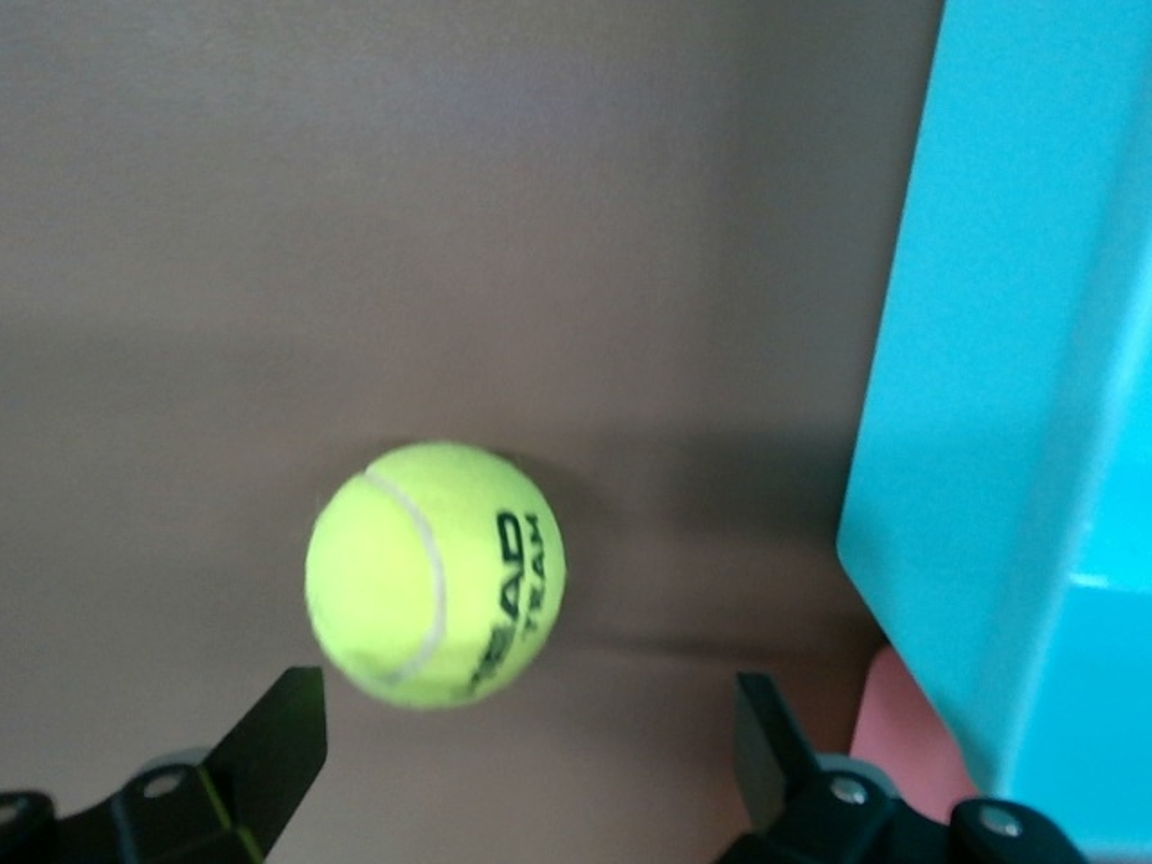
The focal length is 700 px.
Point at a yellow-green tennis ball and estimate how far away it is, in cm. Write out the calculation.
Position in the image: (434, 584)
Endpoints: (435, 443), (435, 706)
Size in the image = 706 - 443 = 263 px
True size ≈ 6.3 cm
Distance = focal length · true size / size in the image = 700 · 6.3 / 263 = 16.8 cm
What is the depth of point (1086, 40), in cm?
12.4
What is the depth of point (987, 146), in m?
0.154
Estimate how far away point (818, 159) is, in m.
0.195
